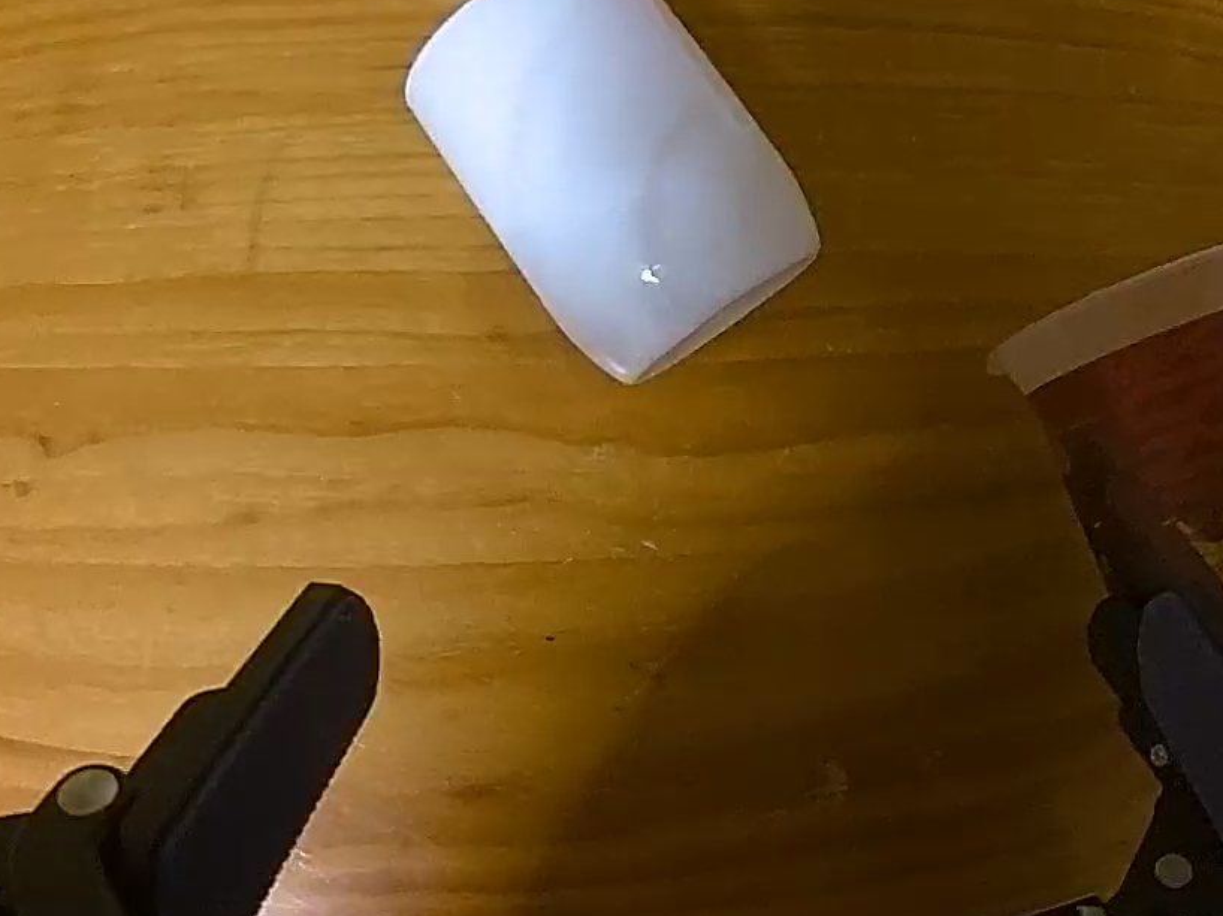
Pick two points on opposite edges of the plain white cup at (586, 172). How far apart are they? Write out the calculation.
Real size ~ 6.1 cm
Edge pixels: (496, 235), (721, 78)
Apparent size = sqrt((721 - 496)**2 + (235 - 78)**2) = 274 px
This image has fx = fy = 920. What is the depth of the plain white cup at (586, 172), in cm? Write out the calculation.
Depth = focal length * real size / apparent size = 920 * 6.1 / 274 = 20.5 cm
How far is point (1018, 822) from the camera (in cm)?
21.9
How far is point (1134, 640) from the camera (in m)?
0.169
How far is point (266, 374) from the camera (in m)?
0.208
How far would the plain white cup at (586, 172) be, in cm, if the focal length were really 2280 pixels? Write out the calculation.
Depth = focal length * real size / apparent size = 2280 * 6.1 / 274 = 50.8 cm
